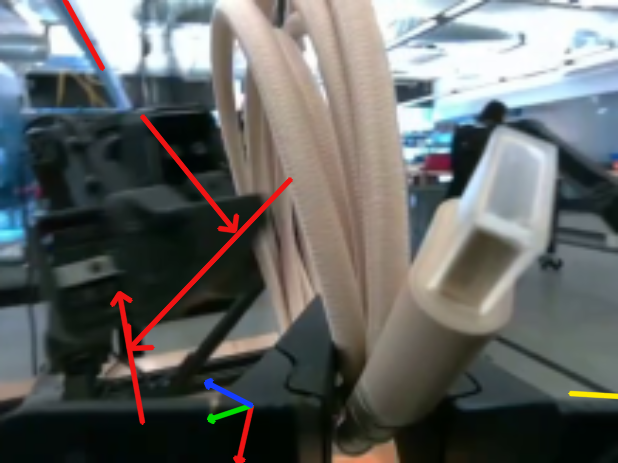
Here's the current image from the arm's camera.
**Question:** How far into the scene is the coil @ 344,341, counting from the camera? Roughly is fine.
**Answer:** The scene depth at the coil @ 344,341 is 8 cm.

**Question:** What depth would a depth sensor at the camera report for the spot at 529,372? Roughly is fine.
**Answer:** From the viewpoint of this photo, the spot at 529,372 is 253 cm away.

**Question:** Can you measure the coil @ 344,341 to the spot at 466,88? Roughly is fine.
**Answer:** A straight line from the coil @ 344,341 to the spot at 466,88 would be 587 cm long.

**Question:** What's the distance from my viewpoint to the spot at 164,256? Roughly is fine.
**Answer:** In this image, the depth of the spot at 164,256 is roughly 18 cm.

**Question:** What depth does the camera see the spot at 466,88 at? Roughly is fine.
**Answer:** The camera is separated from the spot at 466,88 by 528 cm.

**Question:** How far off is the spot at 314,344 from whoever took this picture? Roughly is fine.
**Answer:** The distance between the lens and the spot at 314,344 is 8 cm.

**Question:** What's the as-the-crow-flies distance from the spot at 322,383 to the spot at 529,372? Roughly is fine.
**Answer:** Taking depth into account, the spot at 322,383 and the spot at 529,372 are 294 cm apart.

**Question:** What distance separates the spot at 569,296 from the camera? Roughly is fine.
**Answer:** From where the picture was taken, the spot at 569,296 is about 369 cm away.

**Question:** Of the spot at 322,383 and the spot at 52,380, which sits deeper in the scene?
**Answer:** Comparing the spot at 322,383 with the spot at 52,380, the object at greater depth is the spot at 52,380.

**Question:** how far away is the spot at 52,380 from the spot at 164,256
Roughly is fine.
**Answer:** A string stretched from the spot at 164,256 to the spot at 52,380 would measure 70 cm.

